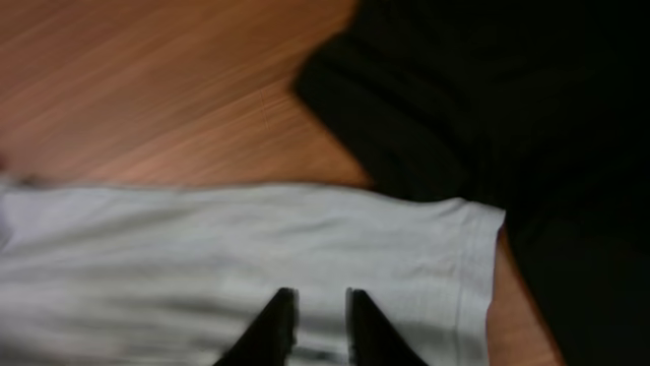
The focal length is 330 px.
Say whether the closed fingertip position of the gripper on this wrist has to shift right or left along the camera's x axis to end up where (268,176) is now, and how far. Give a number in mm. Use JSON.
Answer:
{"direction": "left", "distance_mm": 41}

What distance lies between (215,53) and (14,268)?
26.6cm

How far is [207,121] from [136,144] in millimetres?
66

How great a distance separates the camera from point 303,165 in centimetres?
25.4

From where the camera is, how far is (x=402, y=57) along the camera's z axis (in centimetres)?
23.9

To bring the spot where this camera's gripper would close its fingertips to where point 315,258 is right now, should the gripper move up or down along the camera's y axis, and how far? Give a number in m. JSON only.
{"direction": "down", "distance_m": 0.025}

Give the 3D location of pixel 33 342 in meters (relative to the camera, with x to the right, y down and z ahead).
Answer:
(-0.262, 0.145, 0.296)

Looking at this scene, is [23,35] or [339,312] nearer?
[339,312]

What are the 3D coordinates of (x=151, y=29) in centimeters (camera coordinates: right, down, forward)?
(-13.7, -12.2, 26.3)

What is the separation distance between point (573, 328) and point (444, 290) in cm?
9.4

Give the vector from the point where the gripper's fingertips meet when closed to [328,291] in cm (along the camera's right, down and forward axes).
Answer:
(0.5, 5.0, 16.3)

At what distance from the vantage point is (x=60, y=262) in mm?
288

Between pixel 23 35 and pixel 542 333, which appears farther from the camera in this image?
pixel 23 35

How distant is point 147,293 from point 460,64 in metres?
0.308

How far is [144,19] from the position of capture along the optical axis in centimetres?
26.3

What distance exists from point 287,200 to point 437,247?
118 mm

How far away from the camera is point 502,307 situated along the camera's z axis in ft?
0.790

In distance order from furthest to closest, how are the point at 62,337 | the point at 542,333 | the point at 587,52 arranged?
1. the point at 62,337
2. the point at 542,333
3. the point at 587,52

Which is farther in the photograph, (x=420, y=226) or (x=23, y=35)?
(x=23, y=35)

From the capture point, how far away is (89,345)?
28.9cm

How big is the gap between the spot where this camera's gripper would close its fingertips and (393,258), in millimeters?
165

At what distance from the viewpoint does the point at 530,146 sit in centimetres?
23.1

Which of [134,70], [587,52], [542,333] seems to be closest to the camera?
[587,52]

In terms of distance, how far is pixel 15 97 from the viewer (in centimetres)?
28.3

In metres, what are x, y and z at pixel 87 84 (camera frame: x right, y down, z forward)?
(-0.196, -0.081, 0.273)

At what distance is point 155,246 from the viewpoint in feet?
0.900

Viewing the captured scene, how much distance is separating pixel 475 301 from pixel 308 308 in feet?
0.416
